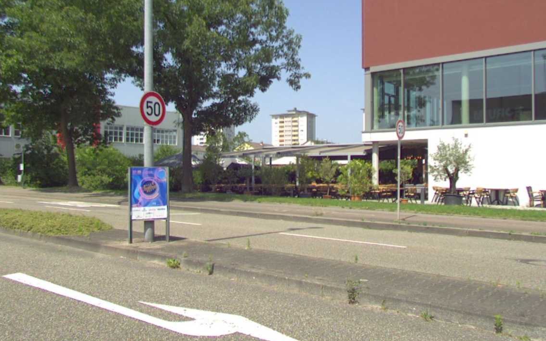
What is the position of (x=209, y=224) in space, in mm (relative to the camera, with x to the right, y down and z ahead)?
(-1884, 1549, 14163)

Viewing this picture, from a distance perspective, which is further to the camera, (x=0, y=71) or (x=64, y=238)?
(x=0, y=71)

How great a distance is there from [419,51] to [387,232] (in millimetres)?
14828

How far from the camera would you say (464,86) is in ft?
79.7

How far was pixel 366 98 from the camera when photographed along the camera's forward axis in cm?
2726

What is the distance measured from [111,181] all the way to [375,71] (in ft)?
98.0

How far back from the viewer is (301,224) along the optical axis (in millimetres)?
15234

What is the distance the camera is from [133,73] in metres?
24.7

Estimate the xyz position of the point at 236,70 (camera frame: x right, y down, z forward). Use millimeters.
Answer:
(-1593, -4289, 20880)

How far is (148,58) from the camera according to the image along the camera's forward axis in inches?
970

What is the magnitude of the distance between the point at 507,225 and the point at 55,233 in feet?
37.2

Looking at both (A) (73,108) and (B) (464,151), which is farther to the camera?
(A) (73,108)

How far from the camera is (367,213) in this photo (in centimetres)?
1685

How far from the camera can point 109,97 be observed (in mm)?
34867

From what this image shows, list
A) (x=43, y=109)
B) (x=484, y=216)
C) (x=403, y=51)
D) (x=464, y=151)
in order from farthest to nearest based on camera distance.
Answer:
(x=43, y=109) → (x=403, y=51) → (x=464, y=151) → (x=484, y=216)

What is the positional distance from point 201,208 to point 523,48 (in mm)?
16130

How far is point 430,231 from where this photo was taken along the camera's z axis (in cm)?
1337

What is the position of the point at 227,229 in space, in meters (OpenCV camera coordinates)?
(-1.24, 1.53, 12.90)

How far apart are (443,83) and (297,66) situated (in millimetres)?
7527

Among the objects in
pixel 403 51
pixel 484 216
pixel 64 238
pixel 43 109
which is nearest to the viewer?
pixel 64 238

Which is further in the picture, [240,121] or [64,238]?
[240,121]

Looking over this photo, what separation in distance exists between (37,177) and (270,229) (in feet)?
125

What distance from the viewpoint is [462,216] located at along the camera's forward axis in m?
15.8
